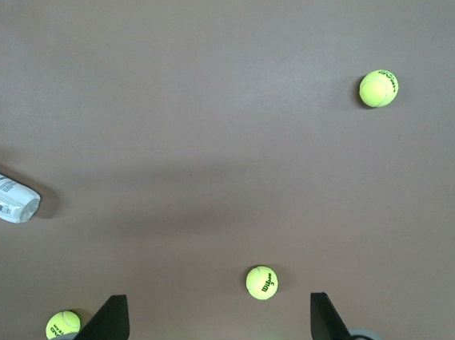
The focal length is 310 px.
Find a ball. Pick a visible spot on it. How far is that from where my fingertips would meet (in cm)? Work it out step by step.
Where the fingertips would meet: at (219, 298), depth ≈ 16.4 cm
Ball: at (379, 85), depth ≈ 55.2 cm
Forward = object depth - fingertip depth = 55.2 - 16.4 = 38.8 cm
Right of the fingertips ≈ 26.1 cm
Down from the fingertips ≈ -24.1 cm
Total distance = √(forward² + right² + down²) = √(38.8² + 26.1² + (-24.1)²) = 52.6 cm
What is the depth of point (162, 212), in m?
0.671
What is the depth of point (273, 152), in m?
0.638
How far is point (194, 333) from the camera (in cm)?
73.6
